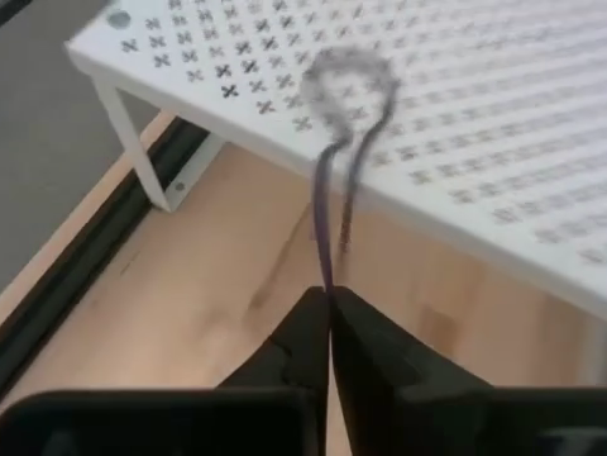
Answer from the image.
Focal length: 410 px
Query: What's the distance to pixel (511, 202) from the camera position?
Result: I'd estimate 15.1 centimetres.
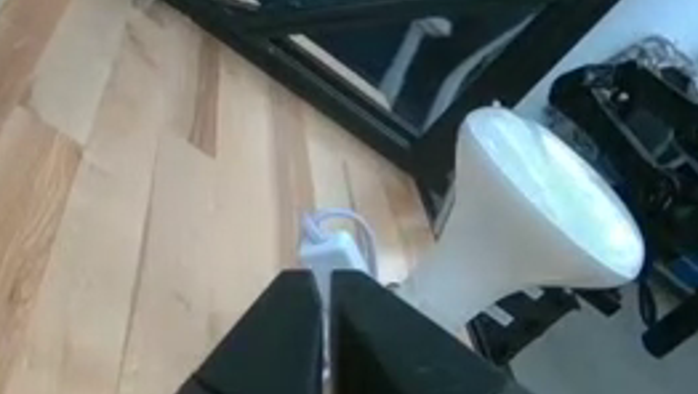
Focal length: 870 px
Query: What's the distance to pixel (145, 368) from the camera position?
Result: I'd estimate 37.0 centimetres.
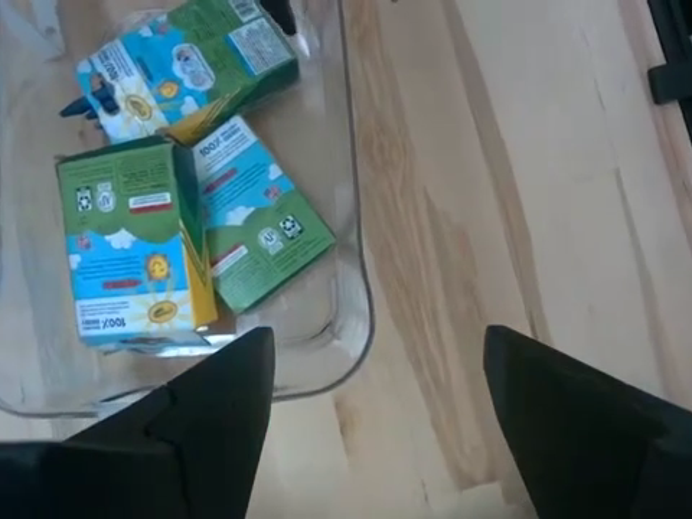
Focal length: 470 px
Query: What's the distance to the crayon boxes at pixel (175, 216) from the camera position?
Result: I'd estimate 23.9 centimetres.
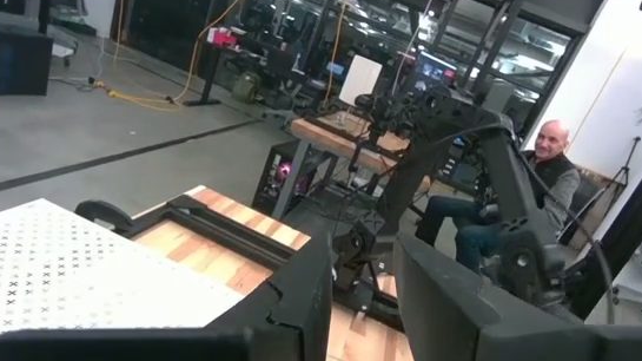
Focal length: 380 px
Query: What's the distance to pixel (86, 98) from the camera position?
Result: I'd estimate 373.1 centimetres.
